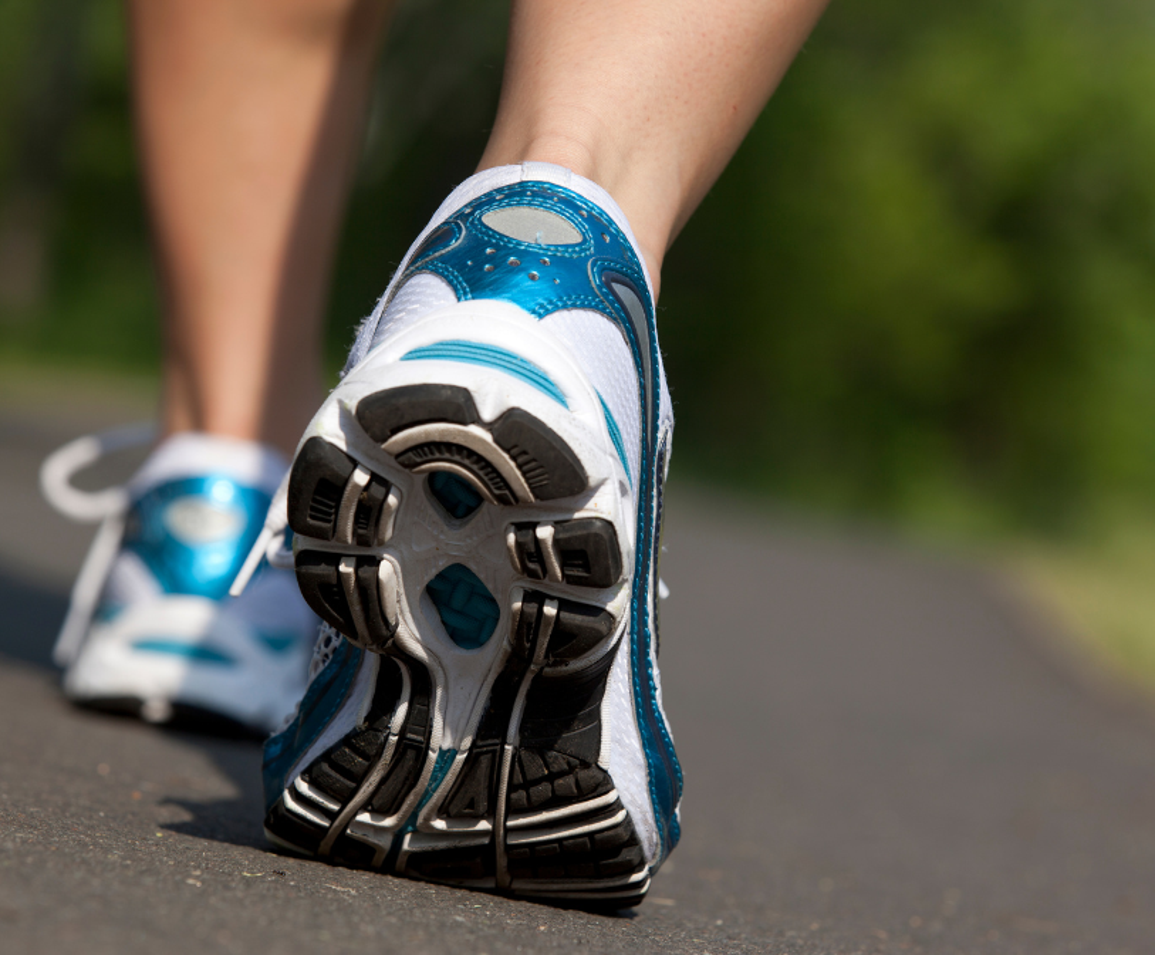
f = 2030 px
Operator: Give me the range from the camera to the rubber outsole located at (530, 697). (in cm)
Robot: 46.3
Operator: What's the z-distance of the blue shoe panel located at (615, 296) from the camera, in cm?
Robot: 47.0
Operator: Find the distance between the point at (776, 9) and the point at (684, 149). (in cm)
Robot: 4.5
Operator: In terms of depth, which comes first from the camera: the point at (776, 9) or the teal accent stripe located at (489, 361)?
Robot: teal accent stripe located at (489, 361)
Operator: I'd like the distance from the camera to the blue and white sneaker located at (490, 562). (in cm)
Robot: 45.2
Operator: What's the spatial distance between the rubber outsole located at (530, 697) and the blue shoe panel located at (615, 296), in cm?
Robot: 9.4
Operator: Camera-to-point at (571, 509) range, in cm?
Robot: 43.1
